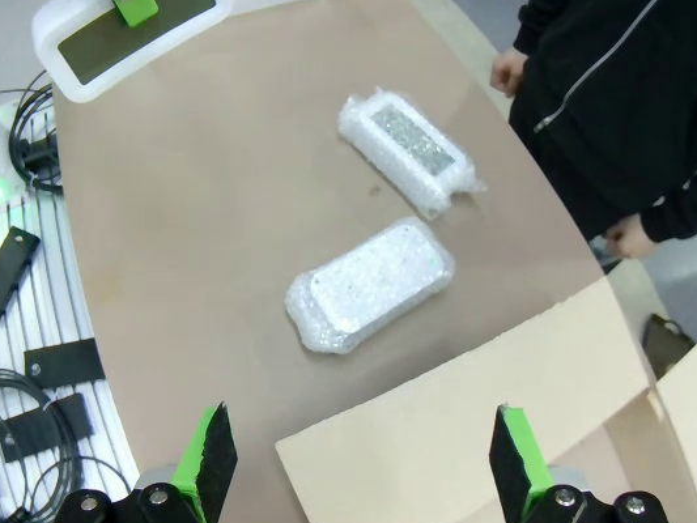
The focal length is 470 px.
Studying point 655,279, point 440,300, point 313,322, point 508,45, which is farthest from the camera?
point 508,45

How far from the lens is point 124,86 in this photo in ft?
1.93

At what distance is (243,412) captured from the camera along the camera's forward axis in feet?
1.46

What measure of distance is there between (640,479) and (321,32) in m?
0.75

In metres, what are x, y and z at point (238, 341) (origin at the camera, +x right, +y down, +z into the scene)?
(-0.112, 0.082, 0.472)

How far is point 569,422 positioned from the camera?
0.37 meters

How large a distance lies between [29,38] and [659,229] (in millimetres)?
2518

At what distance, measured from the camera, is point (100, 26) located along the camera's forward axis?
24.4cm

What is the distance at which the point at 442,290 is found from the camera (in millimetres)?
523

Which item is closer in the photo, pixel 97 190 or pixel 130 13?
pixel 130 13

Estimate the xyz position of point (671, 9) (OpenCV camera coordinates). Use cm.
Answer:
(41.0, -32.3, 44.0)

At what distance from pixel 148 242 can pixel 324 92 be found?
30.7 cm

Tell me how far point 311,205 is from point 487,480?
0.35 meters

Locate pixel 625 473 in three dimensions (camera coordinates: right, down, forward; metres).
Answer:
(0.333, 0.248, 0.458)

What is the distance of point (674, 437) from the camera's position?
15.03 inches

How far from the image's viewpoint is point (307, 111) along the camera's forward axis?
602 millimetres

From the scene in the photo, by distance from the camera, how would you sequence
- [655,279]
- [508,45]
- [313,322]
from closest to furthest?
[313,322]
[655,279]
[508,45]

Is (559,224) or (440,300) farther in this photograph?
(559,224)

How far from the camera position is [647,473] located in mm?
423

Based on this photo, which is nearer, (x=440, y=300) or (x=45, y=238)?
(x=440, y=300)

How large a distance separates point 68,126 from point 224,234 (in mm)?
291

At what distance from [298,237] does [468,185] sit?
0.677 feet

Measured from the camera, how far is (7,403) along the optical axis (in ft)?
1.72
